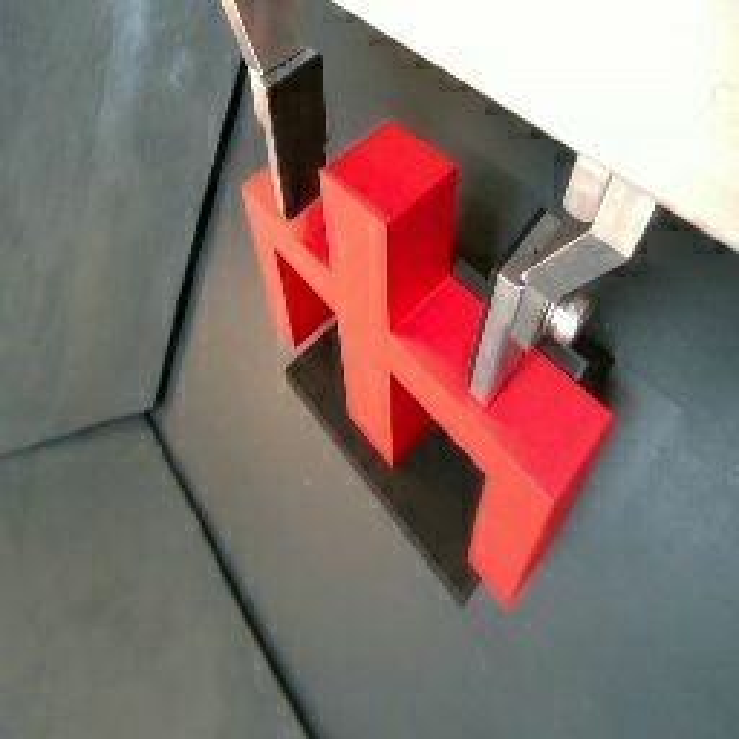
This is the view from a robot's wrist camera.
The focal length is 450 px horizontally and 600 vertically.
The spot at pixel (307, 376) or the spot at pixel (298, 145), farther from camera?
=> spot at pixel (307, 376)
How far are the spot at pixel (281, 85) and the spot at pixel (298, 145) from each other? In cm, please.
=> 1.8
Work out how far the spot at pixel (267, 131) is from the camera's viewpoint. In cm, please.
=> 14.7
Need depth of the spot at pixel (353, 238) from the camera. In cm, please.
=> 13.9
I'm trying to figure out if the spot at pixel (73, 304) or the spot at pixel (281, 85) is closer to the camera. Which?
=> spot at pixel (281, 85)
In this photo, does the spot at pixel (226, 622) lie less than 67cm from the point the shot was taken from? (Y/N)
=> Y
how far apart the spot at pixel (73, 304) and the spot at pixel (267, 131)
In cm, please.
=> 27.9
